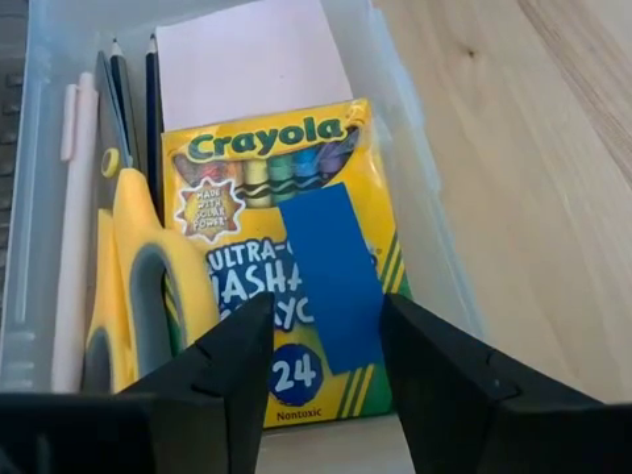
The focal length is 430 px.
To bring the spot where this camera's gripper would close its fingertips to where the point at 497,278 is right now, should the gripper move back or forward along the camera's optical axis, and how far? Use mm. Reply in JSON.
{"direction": "forward", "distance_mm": 42}

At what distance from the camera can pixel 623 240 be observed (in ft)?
0.506

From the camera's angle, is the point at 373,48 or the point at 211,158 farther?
the point at 373,48

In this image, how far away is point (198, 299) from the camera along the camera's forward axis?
0.102 meters

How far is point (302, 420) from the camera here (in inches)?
3.99

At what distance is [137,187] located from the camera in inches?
5.03

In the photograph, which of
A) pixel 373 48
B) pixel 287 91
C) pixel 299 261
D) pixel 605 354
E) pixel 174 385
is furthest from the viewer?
pixel 373 48

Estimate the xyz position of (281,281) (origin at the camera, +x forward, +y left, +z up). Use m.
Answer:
(0.114, 0.009, -0.012)

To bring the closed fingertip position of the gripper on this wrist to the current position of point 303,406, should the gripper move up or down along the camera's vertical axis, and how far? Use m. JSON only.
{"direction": "down", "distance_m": 0.020}

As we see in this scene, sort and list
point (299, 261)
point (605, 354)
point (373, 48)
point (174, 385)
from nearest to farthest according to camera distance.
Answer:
point (174, 385), point (299, 261), point (605, 354), point (373, 48)

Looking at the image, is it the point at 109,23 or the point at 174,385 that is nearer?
the point at 174,385

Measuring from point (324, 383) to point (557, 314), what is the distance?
0.090m

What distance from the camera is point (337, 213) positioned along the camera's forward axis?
11.6cm

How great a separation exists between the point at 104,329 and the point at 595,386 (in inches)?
5.90

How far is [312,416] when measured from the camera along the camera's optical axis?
0.333 feet

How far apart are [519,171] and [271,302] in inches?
4.65

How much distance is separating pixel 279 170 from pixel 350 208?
26 mm

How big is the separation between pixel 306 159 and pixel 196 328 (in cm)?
5.8

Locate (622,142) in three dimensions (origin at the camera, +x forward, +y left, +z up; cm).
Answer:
(16.9, -11.6, 3.6)

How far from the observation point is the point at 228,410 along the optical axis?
0.196 ft

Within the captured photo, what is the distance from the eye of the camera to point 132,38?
19.8 cm

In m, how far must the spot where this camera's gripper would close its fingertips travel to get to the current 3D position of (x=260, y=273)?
0.022

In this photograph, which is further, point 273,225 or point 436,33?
point 436,33

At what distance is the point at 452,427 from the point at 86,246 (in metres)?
0.124

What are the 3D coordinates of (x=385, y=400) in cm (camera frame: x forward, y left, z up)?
(10.2, -1.6, -3.9)

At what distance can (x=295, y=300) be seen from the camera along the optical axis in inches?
4.37

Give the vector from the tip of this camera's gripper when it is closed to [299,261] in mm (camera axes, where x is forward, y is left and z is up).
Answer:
(2, 8, 14)
